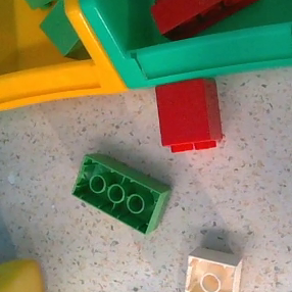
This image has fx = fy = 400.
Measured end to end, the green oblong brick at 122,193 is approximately 68mm.
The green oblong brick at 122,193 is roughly 35mm across.
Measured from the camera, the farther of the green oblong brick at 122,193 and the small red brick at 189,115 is the green oblong brick.
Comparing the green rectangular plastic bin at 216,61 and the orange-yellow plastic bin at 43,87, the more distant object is the orange-yellow plastic bin.
